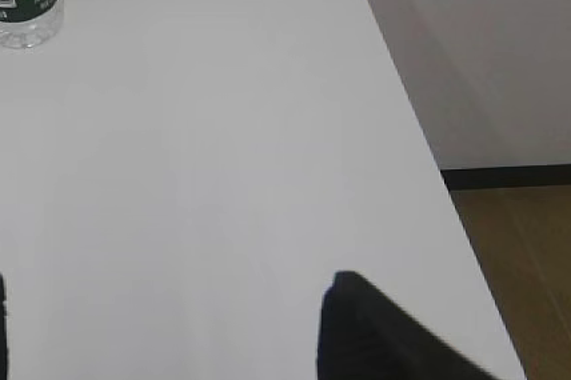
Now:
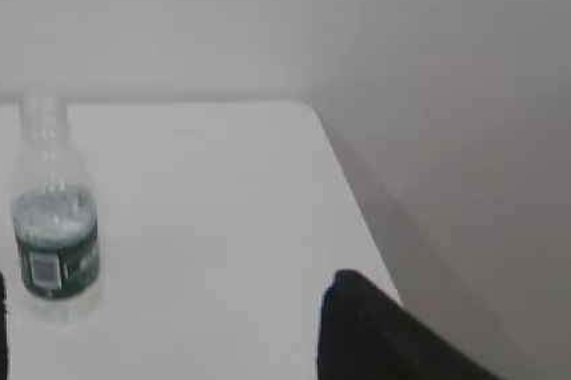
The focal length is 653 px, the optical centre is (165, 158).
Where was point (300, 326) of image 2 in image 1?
[268, 52]
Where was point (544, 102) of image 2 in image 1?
out of view
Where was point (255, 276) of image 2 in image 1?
[224, 6]
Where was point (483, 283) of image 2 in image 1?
[453, 42]
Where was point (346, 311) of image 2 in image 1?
on the gripper
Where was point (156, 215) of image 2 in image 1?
out of view
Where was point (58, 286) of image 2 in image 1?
[11, 5]
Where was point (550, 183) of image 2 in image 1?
out of view
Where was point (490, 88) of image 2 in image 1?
out of view
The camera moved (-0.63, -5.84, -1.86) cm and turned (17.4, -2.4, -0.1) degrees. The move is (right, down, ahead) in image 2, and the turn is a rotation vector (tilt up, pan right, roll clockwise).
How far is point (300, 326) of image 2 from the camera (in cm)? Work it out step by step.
Match in image 1: (268, 52)
Lens distortion: small
Corrected for the turn = (268, 52) rotated by (-17.4, 2.4, 0.1) degrees = (296, 252)
Disparity in y = 252 − 326 = -74 px
Pixels from centre = 252 − 158 = 94 px
Depth = (focal length × move down − pixels from centre × move ahead) ÷ disparity = (653 × (-5.84) − 94 × (-1.86)) ÷ (-74) = (-3813.52 − (-174.84)) ÷ (-74) = -3638.68 ÷ (-74) = 49.2 cm
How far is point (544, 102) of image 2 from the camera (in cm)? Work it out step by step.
Match in image 1: out of view, so can't triangulate
Depth ≈ 75.4 cm
